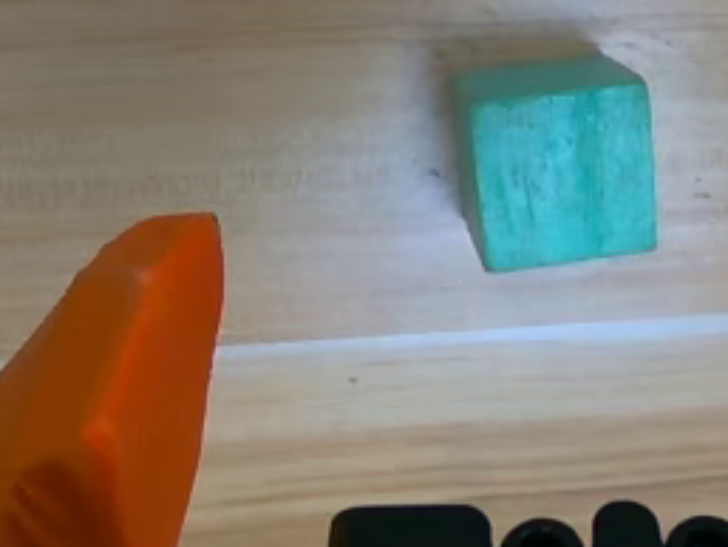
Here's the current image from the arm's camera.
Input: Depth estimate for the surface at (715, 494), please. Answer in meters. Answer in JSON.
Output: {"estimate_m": 0.322}
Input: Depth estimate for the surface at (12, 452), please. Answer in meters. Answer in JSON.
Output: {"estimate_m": 0.100}
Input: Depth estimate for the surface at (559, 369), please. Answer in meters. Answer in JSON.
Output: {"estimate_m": 0.307}
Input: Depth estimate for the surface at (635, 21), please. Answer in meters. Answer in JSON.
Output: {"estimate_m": 0.275}
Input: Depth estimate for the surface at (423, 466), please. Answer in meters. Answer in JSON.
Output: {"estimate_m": 0.315}
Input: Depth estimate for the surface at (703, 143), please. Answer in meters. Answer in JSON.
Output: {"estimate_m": 0.286}
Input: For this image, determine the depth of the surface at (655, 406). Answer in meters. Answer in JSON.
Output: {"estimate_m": 0.312}
